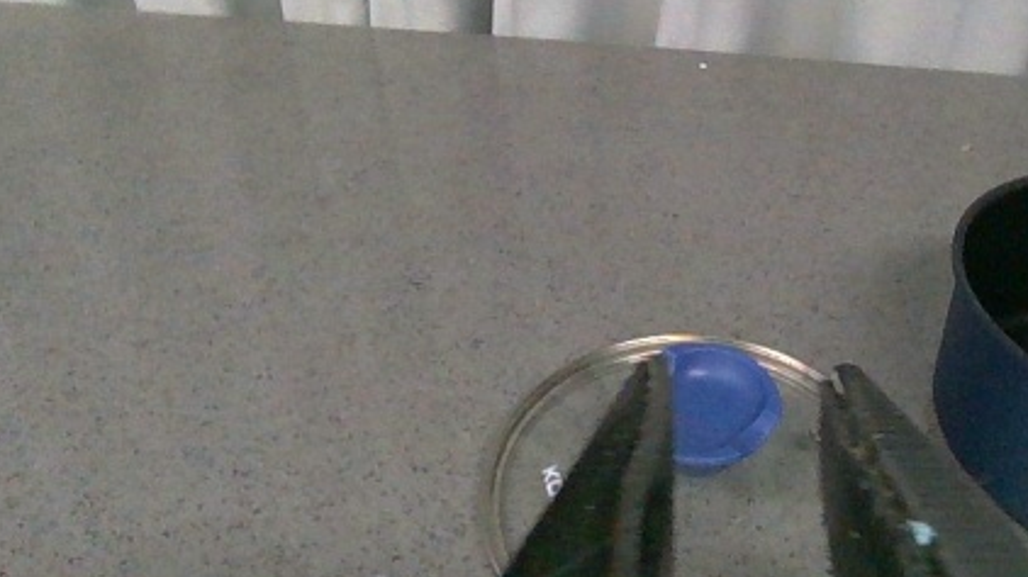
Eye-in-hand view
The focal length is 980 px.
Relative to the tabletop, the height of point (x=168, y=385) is 0.0 cm.
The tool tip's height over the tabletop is 23.8 cm.
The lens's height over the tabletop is 31.0 cm.
